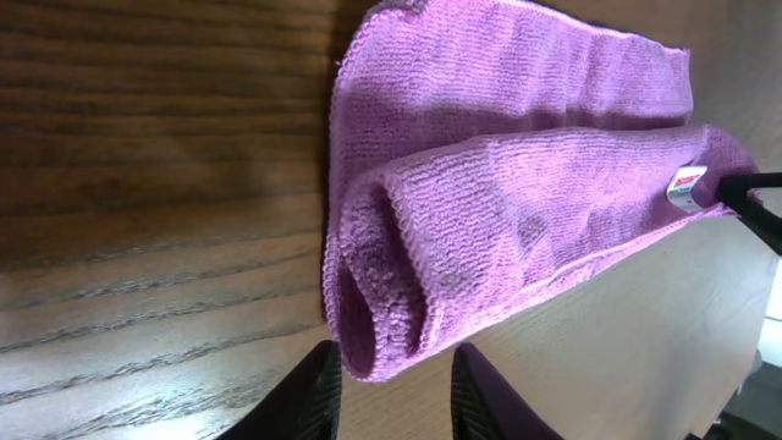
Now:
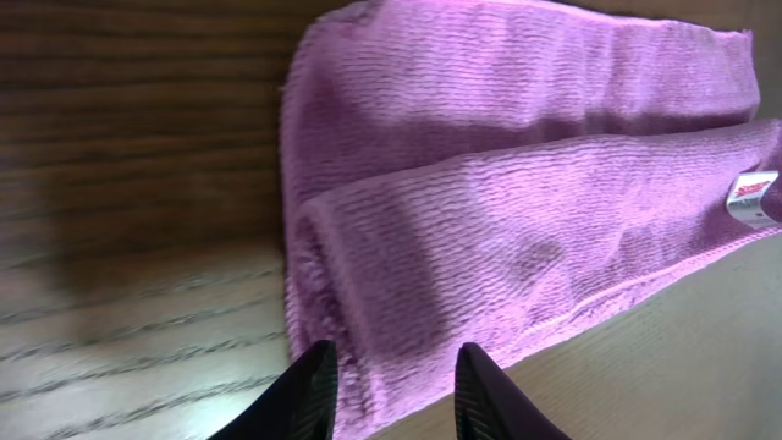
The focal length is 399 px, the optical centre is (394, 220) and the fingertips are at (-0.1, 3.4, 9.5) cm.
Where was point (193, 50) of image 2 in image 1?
[263, 20]
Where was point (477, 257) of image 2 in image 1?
[504, 222]
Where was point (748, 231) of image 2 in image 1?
[683, 215]
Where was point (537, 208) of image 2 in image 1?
[530, 187]
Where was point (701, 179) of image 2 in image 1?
[652, 169]
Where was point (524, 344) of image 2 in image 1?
[514, 302]
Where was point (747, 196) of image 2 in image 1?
[682, 186]
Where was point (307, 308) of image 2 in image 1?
[351, 260]
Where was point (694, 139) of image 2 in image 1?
[648, 136]
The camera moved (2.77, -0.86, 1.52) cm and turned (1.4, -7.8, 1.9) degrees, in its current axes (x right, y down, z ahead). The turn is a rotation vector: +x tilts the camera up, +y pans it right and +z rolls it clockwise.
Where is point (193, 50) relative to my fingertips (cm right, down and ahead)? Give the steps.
In image 1: (263, 20)
Lens distortion: small
With the camera's turn undone = (263, 20) rotated by (-1.4, 7.8, -1.9) degrees = (316, 42)
Shift in x = 316 - 193 = 123 px
Pixels from centre = 316 - 394 = -78 px
Depth = (focal length · move right - pixels from centre · move ahead) / shift = (399 · 2.77 - (-78) · 1.52) / 123 = (1105.23 - (-118.56)) / 123 = 1223.79 / 123 = 9.9 cm
Right of the camera = (x - centre x) · depth / focal length = (193 - 394) · 9.9 / 399 = -5.0 cm
Down from the camera = (y - centre y) · depth / focal length = (50 - 220) · 9.9 / 399 = -4.2 cm
From the fingertips = (right, down, depth) - fingertips = (-5.0, -4.2, 9.9) - (-0.1, 3.4, 9.5) = (-4.9, -7.6, 0.4) cm
Between the fingers? no
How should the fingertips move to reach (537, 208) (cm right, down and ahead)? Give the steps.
In image 1: (530, 187)
Lens distortion: small
With the camera's turn undone = (530, 187) rotated by (-1.4, 7.8, -1.9) degrees = (593, 189)
Shift in x = 593 - 537 = 56 px
Pixels from centre = 593 - 394 = 199 px
Depth = (focal length · move right - pixels from centre · move ahead) / shift = (399 · 2.77 - 199 · 1.52) / 56 = (1105.23 - 302.48) / 56 = 802.75 / 56 = 14.3 cm
Right of the camera = (x - centre x) · depth / focal length = (537 - 394) · 14.3 / 399 = 5.1 cm
Down from the camera = (y - centre y) · depth / focal length = (208 - 220) · 14.3 / 399 = -0.4 cm
From the fingertips = (right, down, depth) - fingertips = (5.1, -0.4, 14.3) - (-0.1, 3.4, 9.5) = (5.2, -3.8, 4.8) cm
Between the fingers? no
